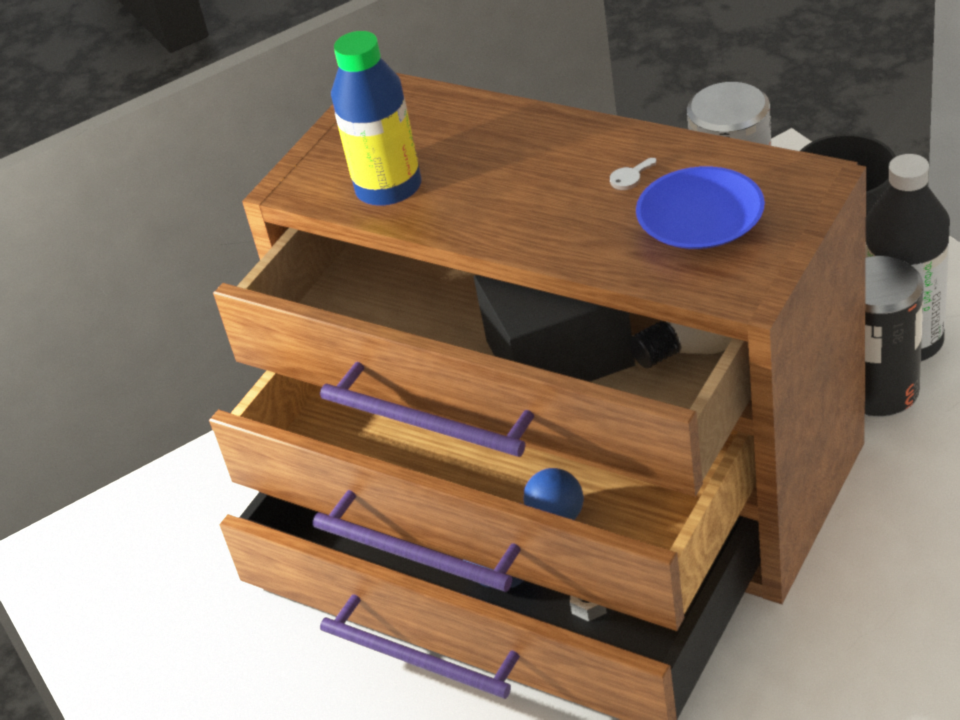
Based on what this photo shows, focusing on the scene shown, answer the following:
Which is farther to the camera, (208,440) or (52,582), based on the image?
(208,440)

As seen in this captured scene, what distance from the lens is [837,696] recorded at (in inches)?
48.11

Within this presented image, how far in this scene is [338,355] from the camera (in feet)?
3.975

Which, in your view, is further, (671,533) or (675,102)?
(675,102)

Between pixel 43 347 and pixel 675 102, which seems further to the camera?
pixel 675 102

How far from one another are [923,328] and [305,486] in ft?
1.733

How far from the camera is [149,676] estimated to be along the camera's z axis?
1326 mm

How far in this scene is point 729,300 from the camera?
1.124 m

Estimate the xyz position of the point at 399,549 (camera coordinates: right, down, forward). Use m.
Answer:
(-0.055, 0.130, 1.191)

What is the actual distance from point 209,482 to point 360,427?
0.643 ft

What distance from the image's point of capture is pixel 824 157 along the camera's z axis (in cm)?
121.7

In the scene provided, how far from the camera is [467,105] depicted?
1327 mm

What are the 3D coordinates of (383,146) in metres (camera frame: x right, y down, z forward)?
(-0.068, -0.150, 1.216)

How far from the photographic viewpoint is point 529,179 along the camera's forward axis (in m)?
1.248

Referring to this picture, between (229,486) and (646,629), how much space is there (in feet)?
1.297

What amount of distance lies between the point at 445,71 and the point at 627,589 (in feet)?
2.883

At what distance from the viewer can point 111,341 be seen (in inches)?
72.42
